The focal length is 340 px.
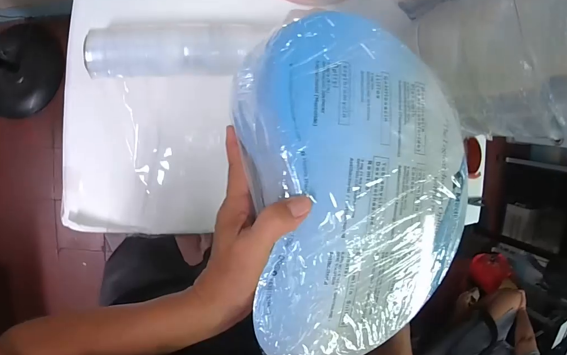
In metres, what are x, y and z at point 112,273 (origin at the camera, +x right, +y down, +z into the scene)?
(-0.313, 0.182, 0.563)

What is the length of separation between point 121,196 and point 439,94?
429 mm

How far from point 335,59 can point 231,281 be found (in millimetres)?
184

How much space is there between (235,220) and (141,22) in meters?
0.37

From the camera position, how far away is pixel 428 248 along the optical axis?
28.9 centimetres

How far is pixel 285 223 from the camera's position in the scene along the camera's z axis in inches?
9.00

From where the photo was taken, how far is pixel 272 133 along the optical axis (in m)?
0.25

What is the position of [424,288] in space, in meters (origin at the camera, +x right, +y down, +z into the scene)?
(0.136, 0.101, 0.290)

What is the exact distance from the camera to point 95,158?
45.1 cm

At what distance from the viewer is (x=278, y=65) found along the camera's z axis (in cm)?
24.5

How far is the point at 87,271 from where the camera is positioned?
113.9 centimetres

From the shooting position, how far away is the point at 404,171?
275mm

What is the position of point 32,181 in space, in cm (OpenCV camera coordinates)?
(-93.1, 1.8, 102.8)

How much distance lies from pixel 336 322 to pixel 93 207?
15.50 inches

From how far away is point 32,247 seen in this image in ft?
3.56

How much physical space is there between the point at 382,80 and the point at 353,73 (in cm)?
2.7

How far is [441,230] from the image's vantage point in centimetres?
29.4
